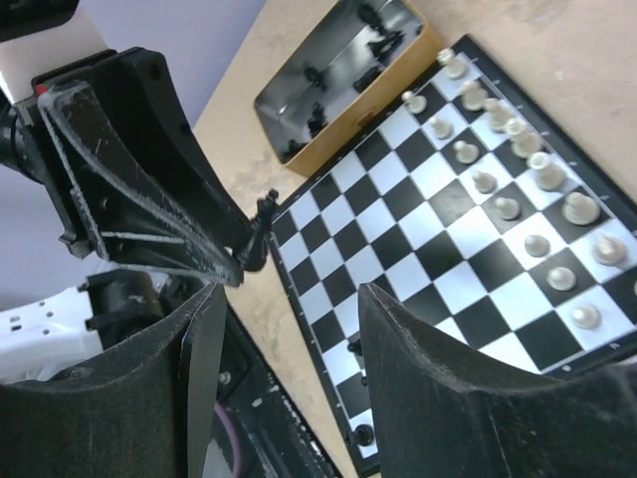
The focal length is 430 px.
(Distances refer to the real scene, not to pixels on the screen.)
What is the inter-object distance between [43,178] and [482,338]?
0.304 meters

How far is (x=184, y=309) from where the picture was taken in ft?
0.371

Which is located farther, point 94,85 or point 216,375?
point 94,85

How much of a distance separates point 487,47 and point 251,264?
0.305 m

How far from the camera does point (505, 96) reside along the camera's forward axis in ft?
1.161

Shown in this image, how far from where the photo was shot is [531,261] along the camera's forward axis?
316 mm

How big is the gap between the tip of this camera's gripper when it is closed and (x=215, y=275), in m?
0.088

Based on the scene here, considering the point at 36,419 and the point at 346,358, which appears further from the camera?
the point at 346,358

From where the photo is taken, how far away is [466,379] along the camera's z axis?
0.067 meters

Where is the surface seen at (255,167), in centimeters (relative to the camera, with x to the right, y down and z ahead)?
(-8.1, -9.1, 55.0)

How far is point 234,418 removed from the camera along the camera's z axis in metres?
0.474

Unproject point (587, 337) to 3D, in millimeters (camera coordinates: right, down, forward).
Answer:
(174, 64, 287)

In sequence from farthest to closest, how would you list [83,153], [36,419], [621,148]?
[621,148]
[83,153]
[36,419]

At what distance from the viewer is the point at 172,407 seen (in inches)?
3.26

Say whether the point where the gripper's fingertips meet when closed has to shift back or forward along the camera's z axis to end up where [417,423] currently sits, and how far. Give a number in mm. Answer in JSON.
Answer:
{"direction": "back", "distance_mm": 71}

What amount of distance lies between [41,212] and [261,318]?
404 millimetres

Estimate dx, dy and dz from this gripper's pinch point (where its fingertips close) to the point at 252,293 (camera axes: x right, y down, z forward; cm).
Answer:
(-6.9, 4.6, 35.7)

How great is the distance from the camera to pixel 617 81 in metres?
0.323

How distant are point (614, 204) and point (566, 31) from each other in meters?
0.153

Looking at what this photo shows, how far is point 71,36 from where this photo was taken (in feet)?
0.649

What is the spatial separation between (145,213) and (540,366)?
0.896 feet

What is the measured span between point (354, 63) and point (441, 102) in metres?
0.134

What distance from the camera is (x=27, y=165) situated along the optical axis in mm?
229

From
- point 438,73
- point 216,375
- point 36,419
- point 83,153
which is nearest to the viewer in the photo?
point 36,419

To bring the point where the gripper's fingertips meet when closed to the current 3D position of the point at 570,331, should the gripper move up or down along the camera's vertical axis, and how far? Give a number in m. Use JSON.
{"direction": "down", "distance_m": 0.044}

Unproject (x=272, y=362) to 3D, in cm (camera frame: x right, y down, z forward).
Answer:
(-5.1, 13.5, 46.7)
